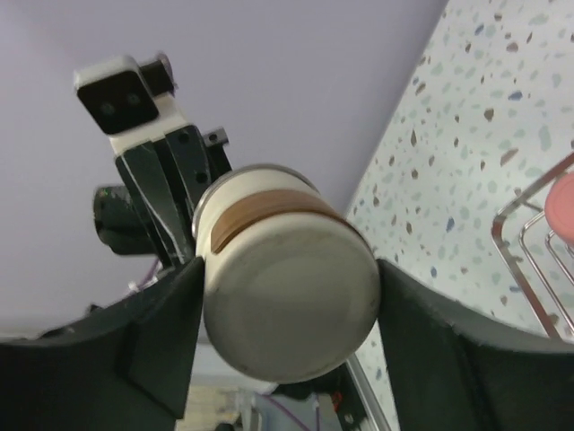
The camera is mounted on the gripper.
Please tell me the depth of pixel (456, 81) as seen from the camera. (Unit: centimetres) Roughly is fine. 54 cm
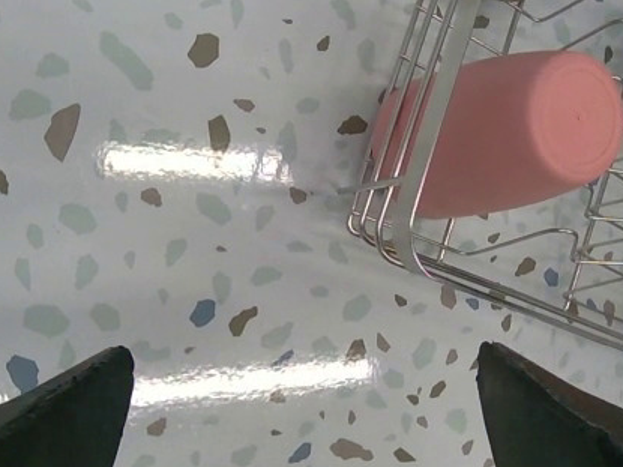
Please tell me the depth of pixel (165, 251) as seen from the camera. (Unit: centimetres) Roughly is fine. 30 cm
